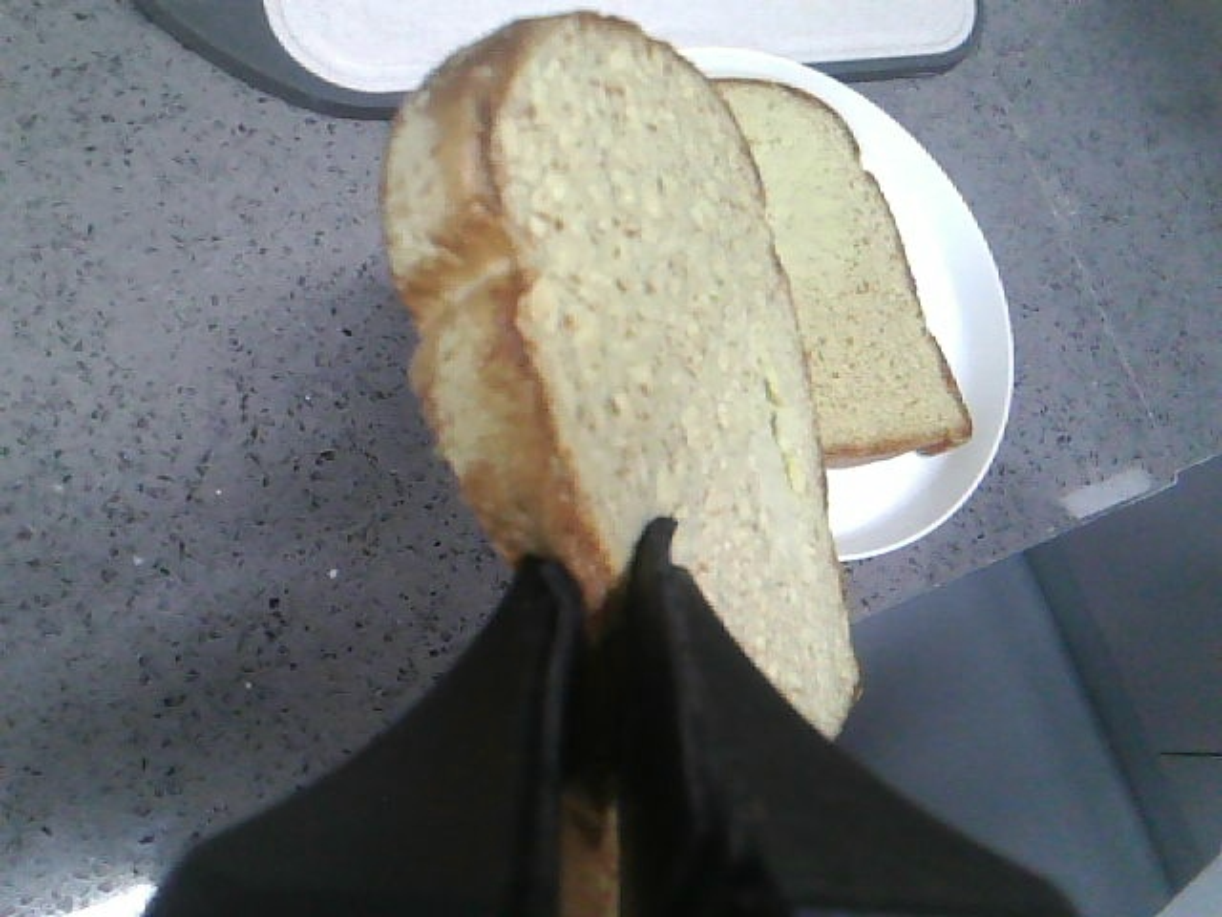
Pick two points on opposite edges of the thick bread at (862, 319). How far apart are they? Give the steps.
Actual span ≈ 13.3 cm
Edge pixels: (796, 90), (901, 451)
Span in the image = √((901 − 796)² + (451 − 90)²) = 376 px
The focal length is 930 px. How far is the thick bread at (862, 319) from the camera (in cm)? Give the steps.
Depth = focal length × actual span / span in the image = 930 × 13.3 / 376 = 32.9 cm
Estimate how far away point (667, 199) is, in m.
0.149
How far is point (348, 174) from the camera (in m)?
0.293
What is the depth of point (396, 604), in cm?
25.8
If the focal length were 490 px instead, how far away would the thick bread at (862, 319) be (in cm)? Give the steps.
Depth = focal length × actual span / span in the image = 490 × 13.3 / 376 = 17.3 cm
